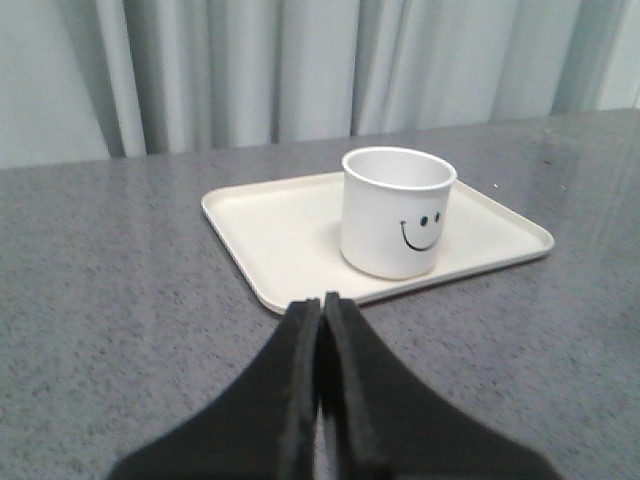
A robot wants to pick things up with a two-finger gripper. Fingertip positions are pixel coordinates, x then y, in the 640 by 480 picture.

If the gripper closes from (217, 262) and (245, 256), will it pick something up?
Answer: Yes

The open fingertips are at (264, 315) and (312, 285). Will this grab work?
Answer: No

